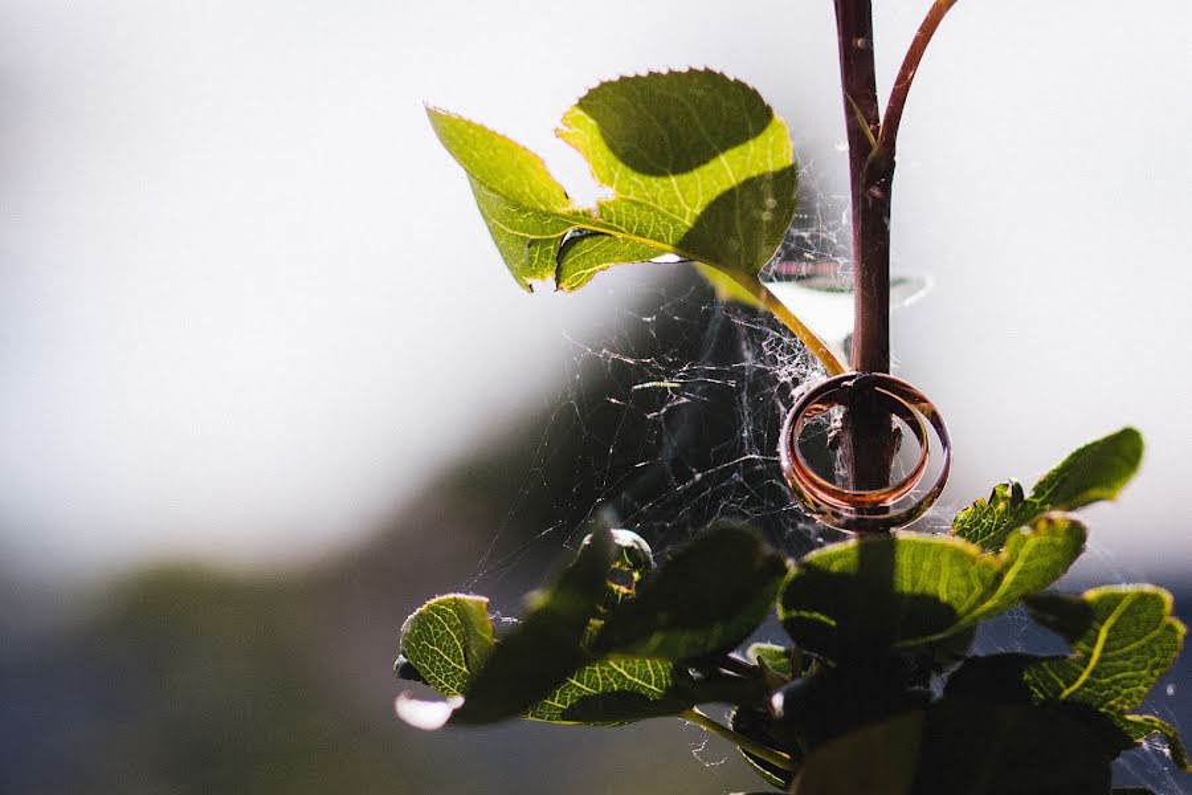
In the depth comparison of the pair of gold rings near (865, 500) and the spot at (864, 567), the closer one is the spot at (864, 567).
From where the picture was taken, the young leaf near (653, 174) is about 0.158 metres away.
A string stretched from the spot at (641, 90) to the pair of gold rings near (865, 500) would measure 0.061 metres.
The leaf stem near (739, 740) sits 0.147 metres from the camera.
